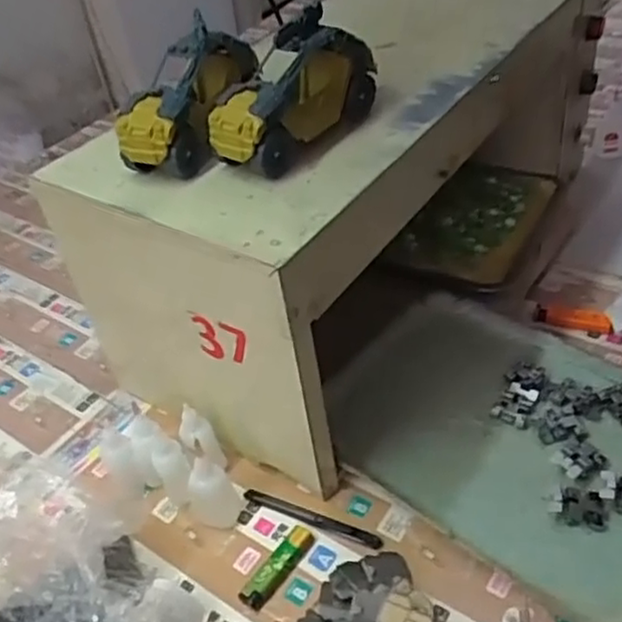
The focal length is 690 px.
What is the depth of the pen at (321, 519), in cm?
62.8
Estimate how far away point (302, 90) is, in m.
0.546
